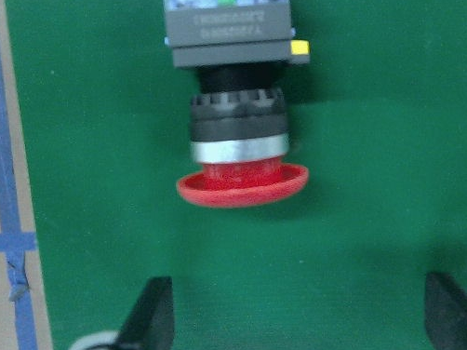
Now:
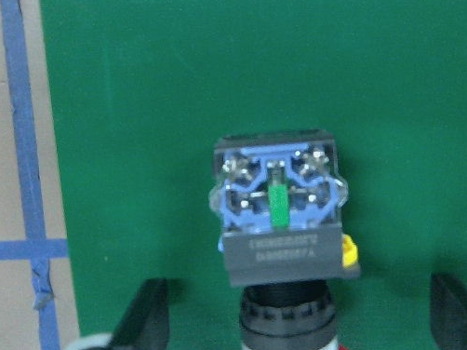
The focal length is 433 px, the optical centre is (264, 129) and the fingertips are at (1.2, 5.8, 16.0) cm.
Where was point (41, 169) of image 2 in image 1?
[14, 162]
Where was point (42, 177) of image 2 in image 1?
[15, 170]
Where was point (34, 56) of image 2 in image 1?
[7, 51]
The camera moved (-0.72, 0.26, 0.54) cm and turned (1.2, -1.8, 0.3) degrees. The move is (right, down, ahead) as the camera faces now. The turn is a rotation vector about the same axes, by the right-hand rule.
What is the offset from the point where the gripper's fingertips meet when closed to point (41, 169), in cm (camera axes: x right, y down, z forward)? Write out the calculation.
Same point in image 1: (14, 162)
Lens distortion: small
Without the rotation = (14, 162) rotated by (-1.2, 1.8, -0.3) degrees = (32, 172)
Parallax in x = 32 − 41 = -9 px, too small to triangulate
Estimated depth ≈ 21.0 cm
Right of the camera = (x − centre x) × depth ÷ focal length = (41 − 264) × 21.0 ÷ 433 = -10.8 cm
Down from the camera = (y − centre y) × depth ÷ focal length = (169 − 129) × 21.0 ÷ 433 = 1.9 cm
Offset = (right, down, depth) − fingertips = (-10.8, 1.9, 21.0) − (1.2, 5.8, 16.0) = (-12.0, -3.9, 5.0) cm
Is that point where the fingertips would close? no
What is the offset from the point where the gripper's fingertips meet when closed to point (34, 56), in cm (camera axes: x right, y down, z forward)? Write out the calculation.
Same point in image 1: (7, 51)
Lens distortion: small
Without the rotation = (7, 51) rotated by (-1.2, 1.8, -0.3) degrees = (26, 63)
Parallax in x = 26 − 34 = -8 px, too small to triangulate
Estimated depth ≈ 20.3 cm
Right of the camera = (x − centre x) × depth ÷ focal length = (34 − 264) × 20.3 ÷ 433 = -10.8 cm
Down from the camera = (y − centre y) × depth ÷ focal length = (56 − 129) × 20.3 ÷ 433 = -3.4 cm
Offset = (right, down, depth) − fingertips = (-10.8, -3.4, 20.3) − (1.2, 5.8, 16.0) = (-12.0, -9.2, 4.3) cm
Is that point where the fingertips would close? no
